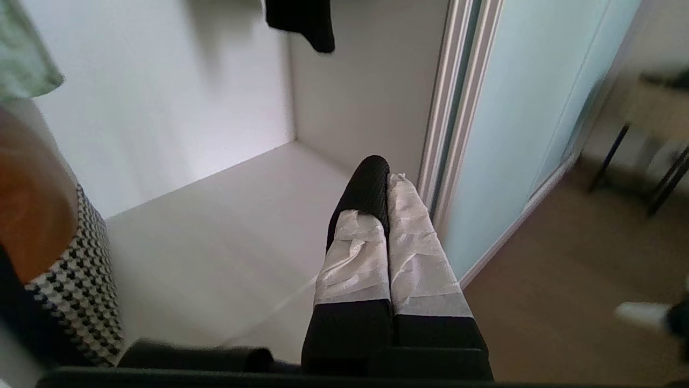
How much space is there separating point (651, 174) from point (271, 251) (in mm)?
2232

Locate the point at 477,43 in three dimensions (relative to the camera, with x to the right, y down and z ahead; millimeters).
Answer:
(226, -266, 595)

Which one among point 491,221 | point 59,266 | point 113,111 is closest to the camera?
point 59,266

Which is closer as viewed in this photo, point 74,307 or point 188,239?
point 74,307

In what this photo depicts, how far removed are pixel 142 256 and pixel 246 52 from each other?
0.536 meters

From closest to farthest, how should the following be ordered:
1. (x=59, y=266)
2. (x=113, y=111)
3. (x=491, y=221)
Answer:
(x=59, y=266)
(x=113, y=111)
(x=491, y=221)

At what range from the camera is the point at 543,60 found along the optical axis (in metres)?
0.857

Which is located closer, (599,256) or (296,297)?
(296,297)

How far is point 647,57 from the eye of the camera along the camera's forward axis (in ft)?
5.782

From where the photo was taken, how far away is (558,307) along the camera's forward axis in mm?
1344

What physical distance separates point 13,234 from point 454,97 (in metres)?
0.657

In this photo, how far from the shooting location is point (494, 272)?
58.86 inches

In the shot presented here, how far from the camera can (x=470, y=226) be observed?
101.9 centimetres

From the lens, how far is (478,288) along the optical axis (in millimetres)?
1423

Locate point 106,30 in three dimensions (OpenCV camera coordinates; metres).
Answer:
(-0.436, -0.308, 0.632)

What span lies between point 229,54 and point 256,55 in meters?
0.079

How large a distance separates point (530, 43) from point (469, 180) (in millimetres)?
317

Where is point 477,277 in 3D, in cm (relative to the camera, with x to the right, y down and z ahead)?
(55.9, 33.1, 147.2)

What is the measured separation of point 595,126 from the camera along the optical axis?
1996 mm

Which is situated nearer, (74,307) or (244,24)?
(74,307)

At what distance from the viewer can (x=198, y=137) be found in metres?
0.860

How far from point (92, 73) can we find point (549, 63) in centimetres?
103.7

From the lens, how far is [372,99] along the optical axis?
0.835m
